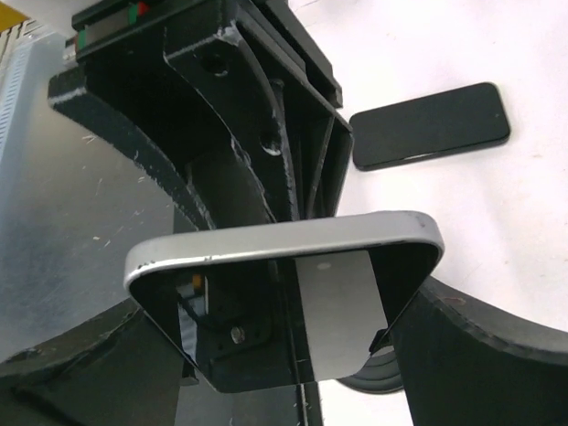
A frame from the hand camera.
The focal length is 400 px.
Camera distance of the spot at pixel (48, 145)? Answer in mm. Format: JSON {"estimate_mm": 622}
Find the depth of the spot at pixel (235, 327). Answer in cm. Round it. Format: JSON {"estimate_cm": 11}
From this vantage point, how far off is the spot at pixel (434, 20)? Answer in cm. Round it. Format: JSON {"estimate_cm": 45}
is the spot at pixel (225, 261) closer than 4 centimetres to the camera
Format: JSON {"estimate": false}
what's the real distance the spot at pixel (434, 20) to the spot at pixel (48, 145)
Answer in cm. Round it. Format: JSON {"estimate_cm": 58}
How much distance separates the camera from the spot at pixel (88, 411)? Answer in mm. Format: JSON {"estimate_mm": 65}
